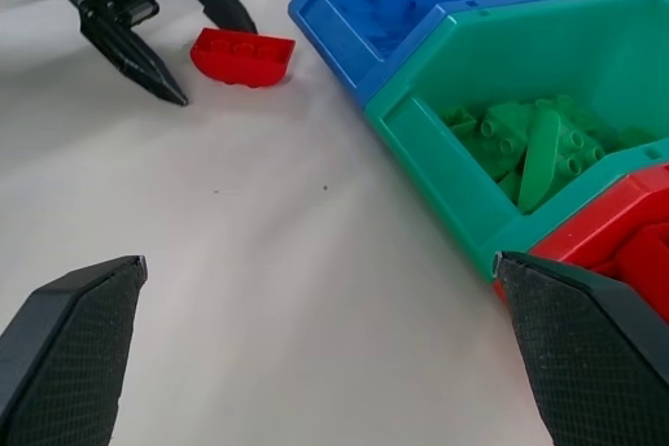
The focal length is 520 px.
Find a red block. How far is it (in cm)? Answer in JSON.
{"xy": [232, 57], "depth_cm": 32.0}
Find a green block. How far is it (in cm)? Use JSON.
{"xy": [633, 53], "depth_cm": 29.8}
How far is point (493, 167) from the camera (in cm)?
27.3
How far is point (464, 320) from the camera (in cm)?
23.1
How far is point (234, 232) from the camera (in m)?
0.262
